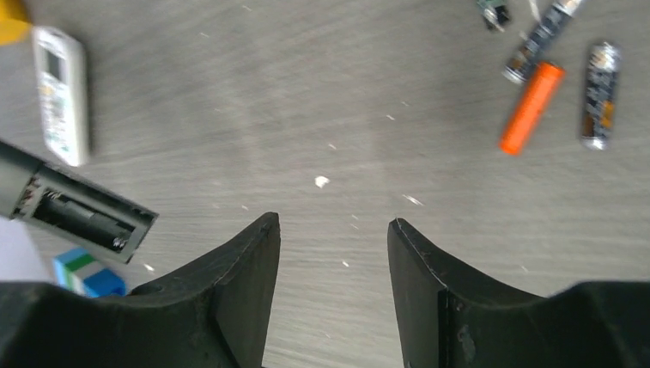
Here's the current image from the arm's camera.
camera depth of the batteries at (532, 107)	162 mm
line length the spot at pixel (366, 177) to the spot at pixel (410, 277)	135 mm
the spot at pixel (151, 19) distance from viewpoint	285 mm
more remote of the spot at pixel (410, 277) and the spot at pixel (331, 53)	The spot at pixel (331, 53)
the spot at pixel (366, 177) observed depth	232 mm
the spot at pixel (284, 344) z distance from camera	340 mm
